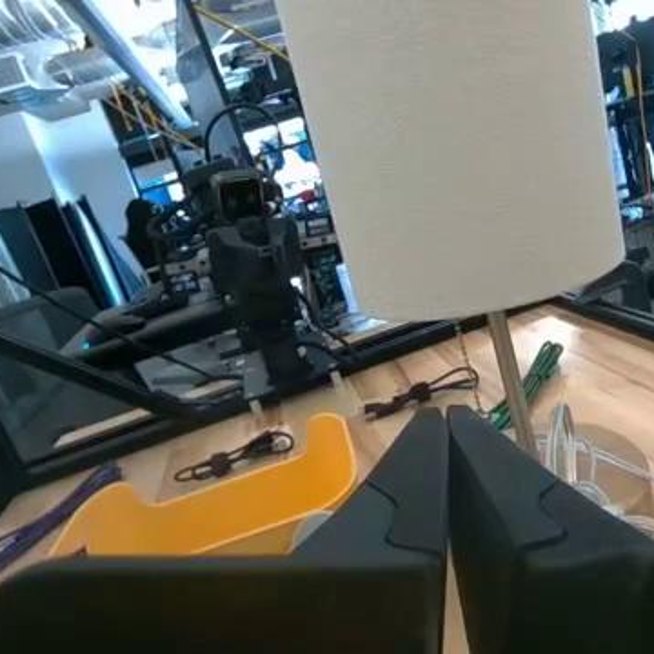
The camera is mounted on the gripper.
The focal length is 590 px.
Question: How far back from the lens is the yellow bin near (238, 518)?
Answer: 18.2 inches.

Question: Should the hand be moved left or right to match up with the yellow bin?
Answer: Left.

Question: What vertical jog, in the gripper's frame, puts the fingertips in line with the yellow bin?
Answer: Down by 9.7 inches.

